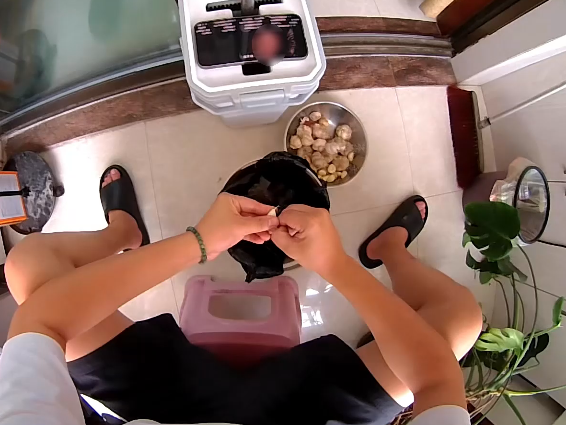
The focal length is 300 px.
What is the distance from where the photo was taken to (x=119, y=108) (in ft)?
2.467

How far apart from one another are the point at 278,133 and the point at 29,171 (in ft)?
2.727

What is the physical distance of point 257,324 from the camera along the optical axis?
24.73 inches

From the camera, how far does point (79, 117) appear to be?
0.735 m

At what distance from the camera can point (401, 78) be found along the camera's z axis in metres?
0.864

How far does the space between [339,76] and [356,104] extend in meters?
0.100

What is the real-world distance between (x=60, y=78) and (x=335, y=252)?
0.984m

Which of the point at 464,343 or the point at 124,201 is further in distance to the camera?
the point at 124,201

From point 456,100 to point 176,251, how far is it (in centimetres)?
101.8

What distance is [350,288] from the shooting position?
1.291 ft

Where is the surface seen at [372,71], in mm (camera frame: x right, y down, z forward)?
(300, -436, 830)

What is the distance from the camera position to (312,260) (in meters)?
0.401

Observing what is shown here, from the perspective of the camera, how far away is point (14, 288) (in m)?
0.269

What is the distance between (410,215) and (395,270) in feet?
0.841

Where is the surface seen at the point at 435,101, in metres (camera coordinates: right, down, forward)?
(0.551, -0.371, 0.884)

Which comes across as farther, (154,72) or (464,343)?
(154,72)

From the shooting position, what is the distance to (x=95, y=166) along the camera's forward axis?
791 millimetres

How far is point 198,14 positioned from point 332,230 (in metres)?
0.373

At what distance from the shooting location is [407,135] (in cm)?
88.0

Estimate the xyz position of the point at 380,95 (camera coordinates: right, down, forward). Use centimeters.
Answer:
(32.1, -36.0, 84.9)
